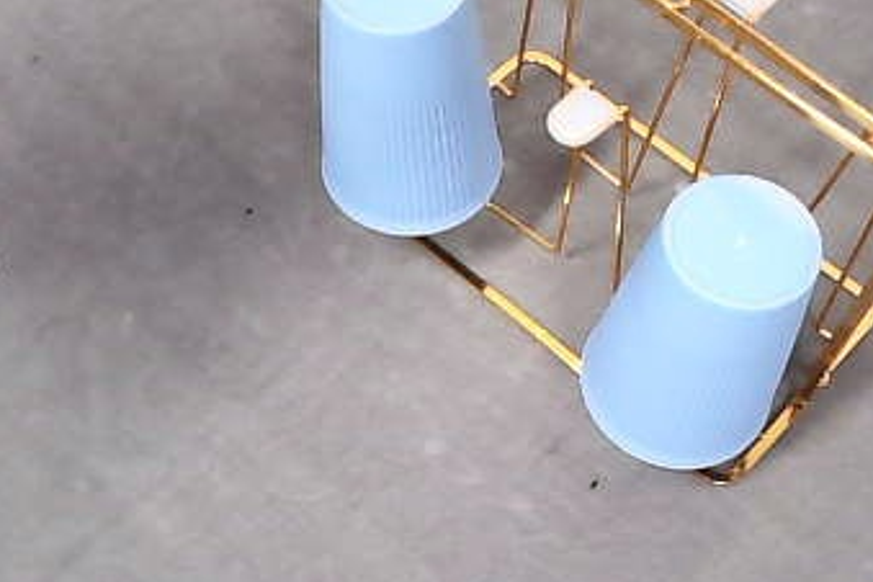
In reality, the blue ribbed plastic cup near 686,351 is 6.7 centimeters wide.
